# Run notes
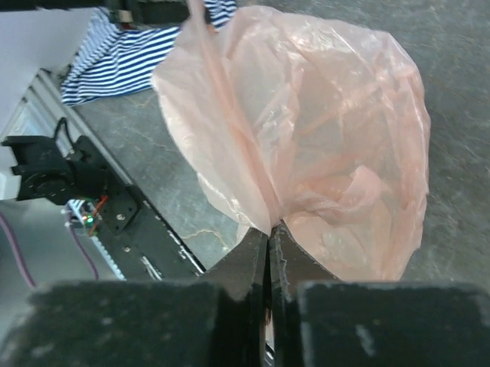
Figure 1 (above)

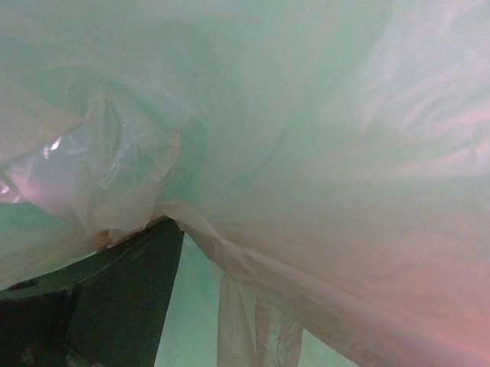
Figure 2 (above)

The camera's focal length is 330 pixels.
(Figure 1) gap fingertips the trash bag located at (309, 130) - 68 mm.
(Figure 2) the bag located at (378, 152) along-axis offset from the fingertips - 23 mm.
